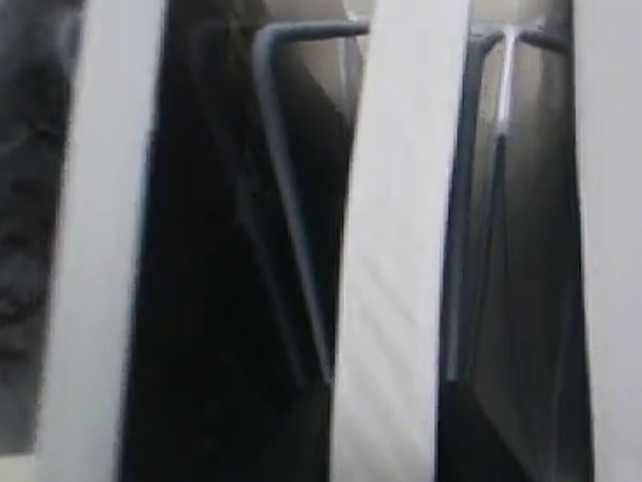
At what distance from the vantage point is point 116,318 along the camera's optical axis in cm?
11.0

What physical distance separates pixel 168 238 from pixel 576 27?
61 mm

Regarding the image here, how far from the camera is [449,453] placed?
96mm

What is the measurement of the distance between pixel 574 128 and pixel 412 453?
0.146 feet

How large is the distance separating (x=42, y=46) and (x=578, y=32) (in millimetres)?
94

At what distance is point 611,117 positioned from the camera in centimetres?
10.3

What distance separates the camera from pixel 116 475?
10.7 centimetres

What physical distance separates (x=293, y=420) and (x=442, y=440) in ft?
0.06

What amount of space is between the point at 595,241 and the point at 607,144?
1.2 centimetres

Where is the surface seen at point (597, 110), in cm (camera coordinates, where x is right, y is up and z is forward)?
(3.4, 1.6, 10.3)

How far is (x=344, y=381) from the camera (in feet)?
0.33

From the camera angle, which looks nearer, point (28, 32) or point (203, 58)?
point (203, 58)

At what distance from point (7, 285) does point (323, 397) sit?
0.07m

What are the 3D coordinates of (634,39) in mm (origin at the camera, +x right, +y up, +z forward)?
(39, 25, 104)

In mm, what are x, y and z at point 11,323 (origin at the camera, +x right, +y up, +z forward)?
(-54, -14, 157)

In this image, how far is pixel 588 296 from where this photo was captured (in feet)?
0.33

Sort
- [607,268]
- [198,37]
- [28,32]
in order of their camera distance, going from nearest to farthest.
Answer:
[607,268]
[198,37]
[28,32]

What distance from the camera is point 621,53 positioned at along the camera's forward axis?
0.10 m

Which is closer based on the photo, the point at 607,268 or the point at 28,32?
the point at 607,268

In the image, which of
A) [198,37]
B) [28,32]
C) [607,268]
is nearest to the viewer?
[607,268]

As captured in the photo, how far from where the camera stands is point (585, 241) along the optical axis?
10.0cm

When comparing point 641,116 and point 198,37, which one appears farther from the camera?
point 198,37

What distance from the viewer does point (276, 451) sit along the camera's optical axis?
0.10 meters
